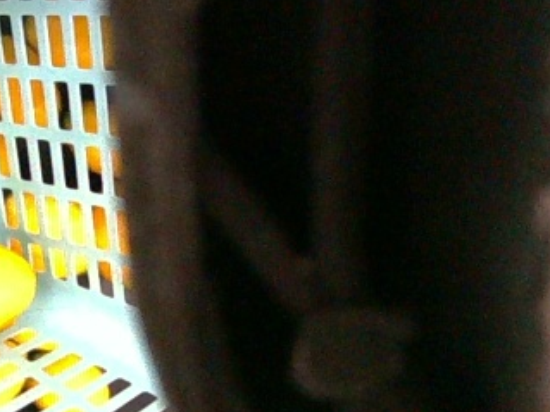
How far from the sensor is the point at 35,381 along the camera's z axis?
292mm

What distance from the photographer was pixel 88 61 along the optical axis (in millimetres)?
276

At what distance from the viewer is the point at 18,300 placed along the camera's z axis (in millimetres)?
326

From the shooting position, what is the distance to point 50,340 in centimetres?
32.2

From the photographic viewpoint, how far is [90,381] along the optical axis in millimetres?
295

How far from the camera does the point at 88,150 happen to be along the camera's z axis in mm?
297

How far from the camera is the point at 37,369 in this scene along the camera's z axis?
300 mm

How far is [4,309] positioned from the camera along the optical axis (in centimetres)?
31.7
